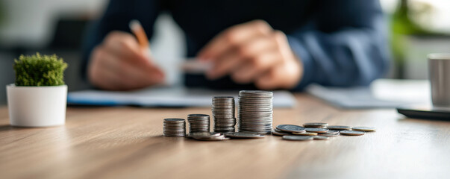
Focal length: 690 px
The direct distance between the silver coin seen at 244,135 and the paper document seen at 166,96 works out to 0.328 m.
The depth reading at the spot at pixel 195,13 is 1.205 m.
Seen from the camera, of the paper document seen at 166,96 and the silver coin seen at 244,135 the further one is the paper document.
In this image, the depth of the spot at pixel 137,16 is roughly 1.150 m.
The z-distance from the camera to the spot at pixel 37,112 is 0.598 m.
